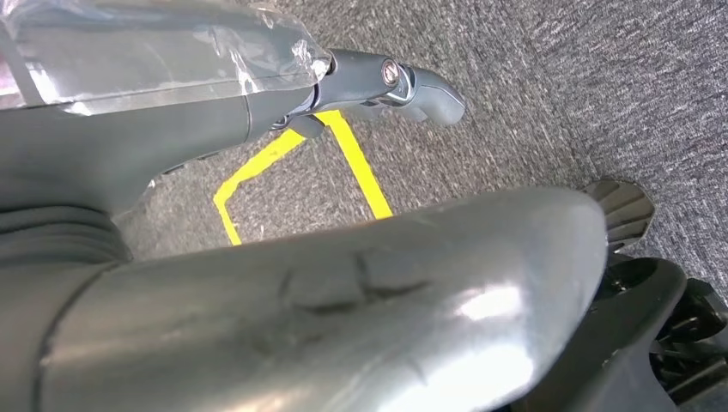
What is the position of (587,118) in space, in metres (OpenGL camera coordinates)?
(0.283, 0.115, -0.466)

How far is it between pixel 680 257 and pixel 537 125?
23.5cm

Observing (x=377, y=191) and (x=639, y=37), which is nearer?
(x=639, y=37)

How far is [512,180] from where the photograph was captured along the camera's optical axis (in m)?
0.535

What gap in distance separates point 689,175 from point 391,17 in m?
0.443

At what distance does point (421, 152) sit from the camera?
1.959 ft

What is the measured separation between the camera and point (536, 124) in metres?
0.499

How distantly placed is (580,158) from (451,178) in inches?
7.02

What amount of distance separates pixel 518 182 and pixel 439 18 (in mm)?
261

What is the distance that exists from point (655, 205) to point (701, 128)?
0.097 m

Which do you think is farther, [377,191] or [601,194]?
[377,191]

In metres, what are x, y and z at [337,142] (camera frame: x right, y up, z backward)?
(-0.048, 0.120, -0.678)

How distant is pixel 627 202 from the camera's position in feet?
1.497

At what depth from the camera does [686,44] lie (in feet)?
1.317

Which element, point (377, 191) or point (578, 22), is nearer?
point (578, 22)

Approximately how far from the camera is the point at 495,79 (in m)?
0.511

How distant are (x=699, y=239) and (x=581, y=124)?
19.1 centimetres

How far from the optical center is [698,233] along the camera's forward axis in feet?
1.433

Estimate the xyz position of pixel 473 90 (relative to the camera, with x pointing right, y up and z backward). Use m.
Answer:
(0.157, 0.169, -0.531)

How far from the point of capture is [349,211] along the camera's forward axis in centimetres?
70.3

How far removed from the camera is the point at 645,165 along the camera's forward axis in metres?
0.447
